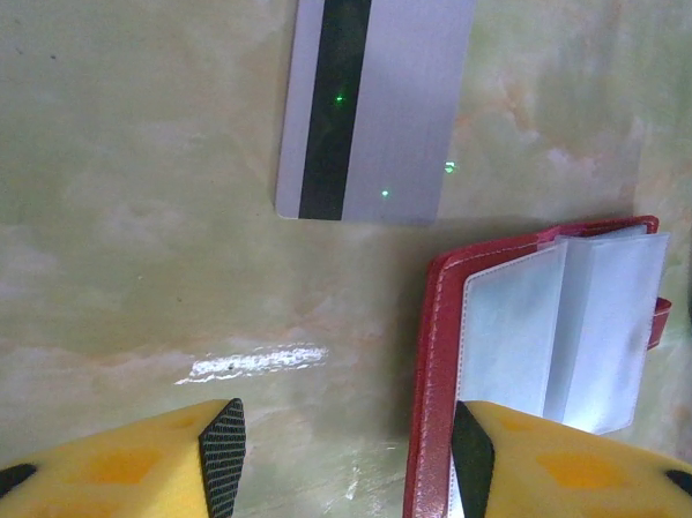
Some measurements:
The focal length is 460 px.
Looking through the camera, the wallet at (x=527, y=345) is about 16.0 cm away.
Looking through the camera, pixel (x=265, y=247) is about 10.7 cm away.
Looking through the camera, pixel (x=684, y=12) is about 19.6 cm away.
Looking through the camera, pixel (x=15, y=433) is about 8.6 cm away.
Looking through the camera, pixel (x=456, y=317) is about 13.1 cm away.
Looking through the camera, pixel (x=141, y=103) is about 8.4 cm away.
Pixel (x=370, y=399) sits 14.2 cm from the camera.
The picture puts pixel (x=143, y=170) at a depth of 8.8 cm.
